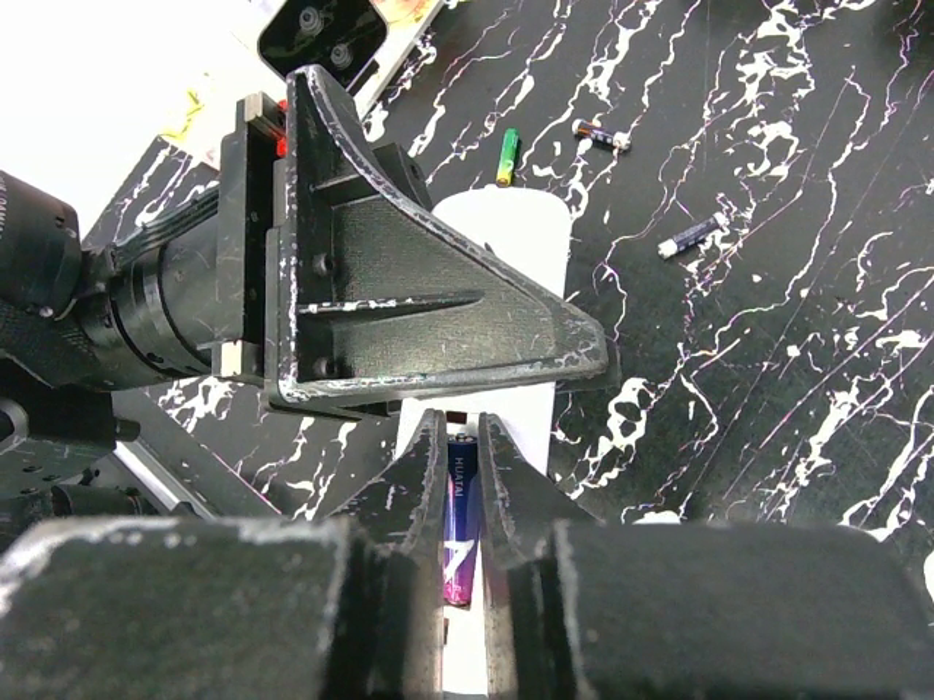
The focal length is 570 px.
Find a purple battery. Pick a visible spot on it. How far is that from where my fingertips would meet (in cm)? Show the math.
Where the fingertips would meet: at (465, 430), depth ≈ 14.9 cm
Purple battery: at (461, 506), depth ≈ 14.2 cm
Forward = object depth - fingertip depth = 14.2 - 14.9 = -0.7 cm
Right of the fingertips ≈ -0.1 cm
Down from the fingertips ≈ 1.8 cm
Straight-line distance = √(forward² + right² + down²) = √((-0.7)² + (-0.1)² + 1.8²) = 1.9 cm
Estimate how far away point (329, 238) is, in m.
0.166
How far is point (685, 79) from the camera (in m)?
0.394
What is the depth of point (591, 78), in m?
0.420
